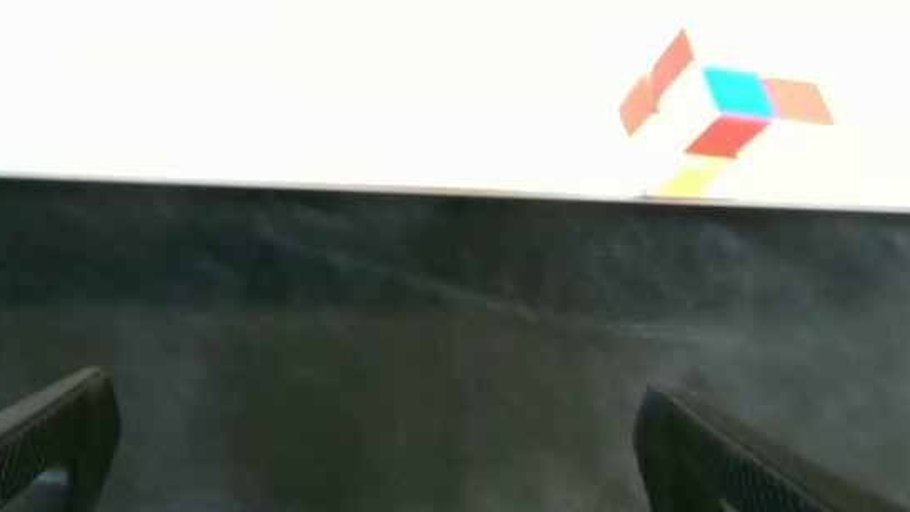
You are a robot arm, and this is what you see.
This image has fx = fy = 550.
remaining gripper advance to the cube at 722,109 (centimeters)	11
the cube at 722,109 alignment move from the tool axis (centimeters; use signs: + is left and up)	[-12, 2]
